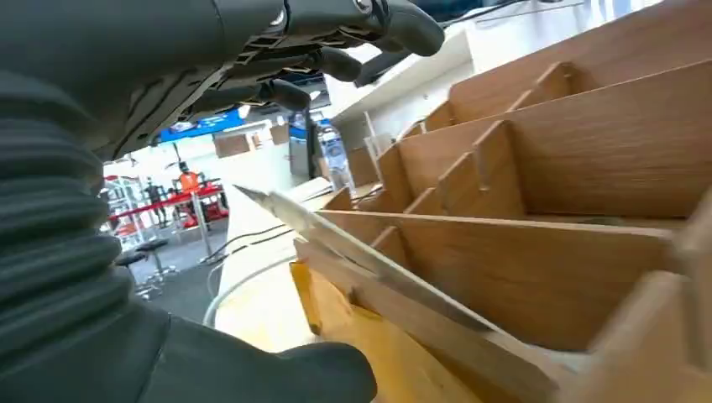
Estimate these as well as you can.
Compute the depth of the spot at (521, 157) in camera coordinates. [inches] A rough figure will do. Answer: 7 inches.
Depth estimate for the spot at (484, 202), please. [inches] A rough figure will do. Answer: 7 inches.
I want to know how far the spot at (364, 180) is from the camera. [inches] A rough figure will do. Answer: 43 inches.
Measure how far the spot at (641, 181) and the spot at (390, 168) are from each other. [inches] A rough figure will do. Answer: 6 inches.
